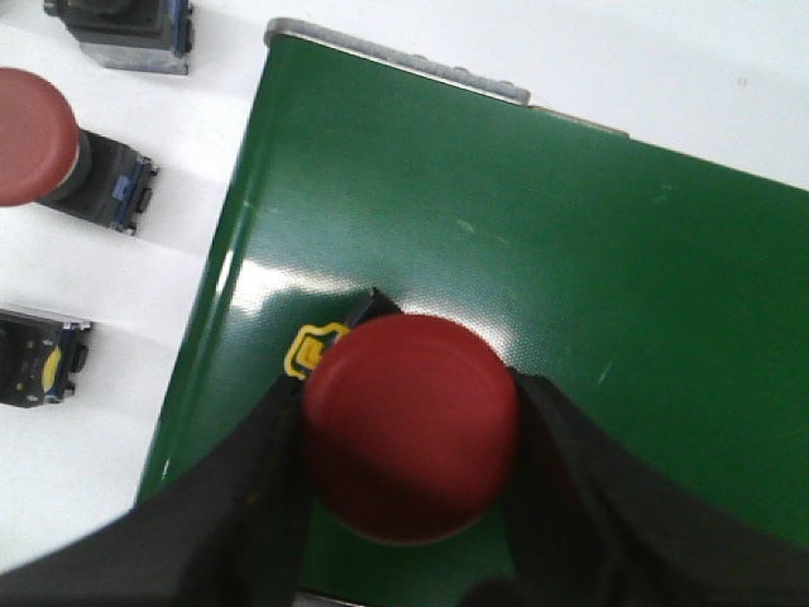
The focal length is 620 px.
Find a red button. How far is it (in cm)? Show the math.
Pixel: (38, 123)
Opposite edges: (39, 77), (39, 197)
Apparent span = 197 - 77 = 120 px
True span ≈ 3.3 cm
Distance = focal length · true span / apparent span = 620 · 3.3 / 120 = 17.1 cm
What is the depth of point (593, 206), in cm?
18.8
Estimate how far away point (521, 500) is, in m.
0.10
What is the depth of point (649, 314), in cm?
18.7
